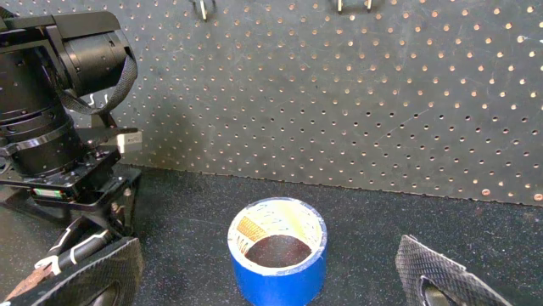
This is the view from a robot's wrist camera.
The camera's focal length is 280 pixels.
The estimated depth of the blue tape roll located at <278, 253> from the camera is 0.29 m.
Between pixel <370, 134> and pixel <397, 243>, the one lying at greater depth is pixel <370, 134>.
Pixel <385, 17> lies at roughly 0.28 m from the camera.
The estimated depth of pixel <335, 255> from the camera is 0.28 m.
